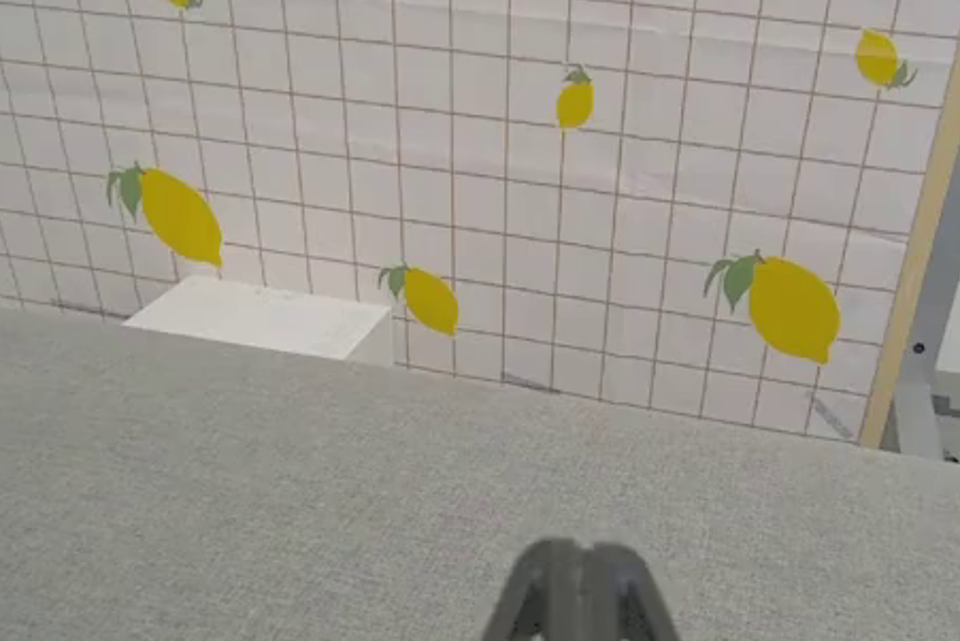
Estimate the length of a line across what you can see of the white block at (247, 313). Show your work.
Real span ≈ 23.5 cm
Edge pixels: (157, 299), (397, 338)
Span in the image = √((397 − 157)² + (338 − 299)²) = 243 px
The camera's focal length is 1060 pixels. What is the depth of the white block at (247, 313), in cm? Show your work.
Distance from the camera = focal length × real span / span in the image = 1060 × 23.5 / 243 = 102.5 cm
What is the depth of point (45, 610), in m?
0.317
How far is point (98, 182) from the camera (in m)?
1.020
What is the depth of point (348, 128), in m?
0.925
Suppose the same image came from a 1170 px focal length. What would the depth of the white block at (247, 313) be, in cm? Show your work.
Distance from the camera = focal length × real span / span in the image = 1170 × 23.5 / 243 = 113.1 cm
